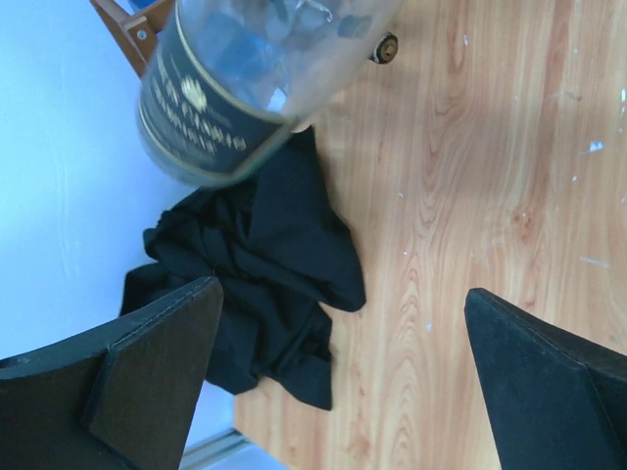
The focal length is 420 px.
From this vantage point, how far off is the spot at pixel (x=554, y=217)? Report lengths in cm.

About 35.0 cm

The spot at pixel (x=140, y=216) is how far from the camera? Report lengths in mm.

About 592 mm

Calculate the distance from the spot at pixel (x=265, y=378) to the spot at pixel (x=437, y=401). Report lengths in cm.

About 30.3 cm

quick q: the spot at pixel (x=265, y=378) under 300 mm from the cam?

No

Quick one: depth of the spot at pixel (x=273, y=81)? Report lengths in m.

About 0.192 m

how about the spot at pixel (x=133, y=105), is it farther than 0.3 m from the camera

Yes

